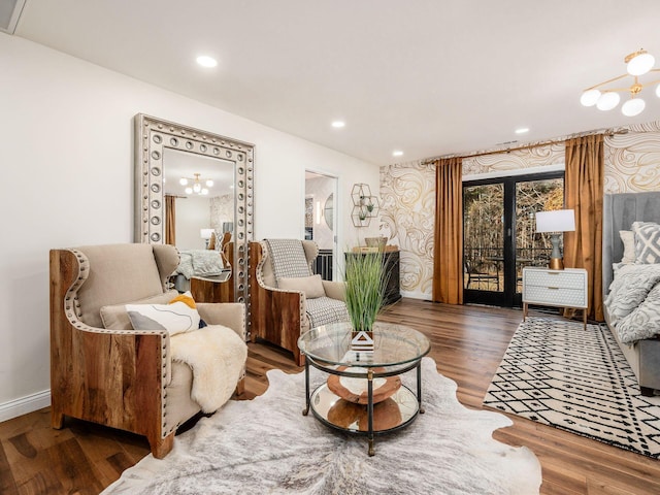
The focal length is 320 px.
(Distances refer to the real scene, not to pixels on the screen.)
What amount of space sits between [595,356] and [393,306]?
2.53 metres

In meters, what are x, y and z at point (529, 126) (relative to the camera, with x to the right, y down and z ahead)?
(2.34, -1.42, 3.78)

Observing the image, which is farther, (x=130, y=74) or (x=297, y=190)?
(x=297, y=190)

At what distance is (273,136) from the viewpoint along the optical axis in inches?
150

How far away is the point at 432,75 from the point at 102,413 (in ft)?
10.2

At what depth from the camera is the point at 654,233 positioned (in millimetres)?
3145

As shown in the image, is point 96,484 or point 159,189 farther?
point 159,189

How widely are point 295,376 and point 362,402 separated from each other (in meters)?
0.82

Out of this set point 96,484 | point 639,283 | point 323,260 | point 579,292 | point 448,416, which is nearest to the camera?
point 96,484

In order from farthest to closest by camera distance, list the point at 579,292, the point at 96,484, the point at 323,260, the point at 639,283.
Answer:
the point at 323,260 > the point at 579,292 > the point at 639,283 > the point at 96,484

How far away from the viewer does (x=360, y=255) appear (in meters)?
1.76

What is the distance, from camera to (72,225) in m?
2.25

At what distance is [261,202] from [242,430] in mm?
2434

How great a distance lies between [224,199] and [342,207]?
7.08 feet

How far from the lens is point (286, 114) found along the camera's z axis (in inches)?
134

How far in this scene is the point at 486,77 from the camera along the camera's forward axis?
2600 millimetres

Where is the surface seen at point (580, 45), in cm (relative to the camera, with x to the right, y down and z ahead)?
(168, -136, 218)

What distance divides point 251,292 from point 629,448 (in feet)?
9.71

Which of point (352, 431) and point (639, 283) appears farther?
point (639, 283)

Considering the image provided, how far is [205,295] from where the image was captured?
3125 mm

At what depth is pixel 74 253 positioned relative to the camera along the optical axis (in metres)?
1.72

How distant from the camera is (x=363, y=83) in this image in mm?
2689

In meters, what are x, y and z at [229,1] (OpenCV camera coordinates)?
(-0.55, -1.35, 1.77)
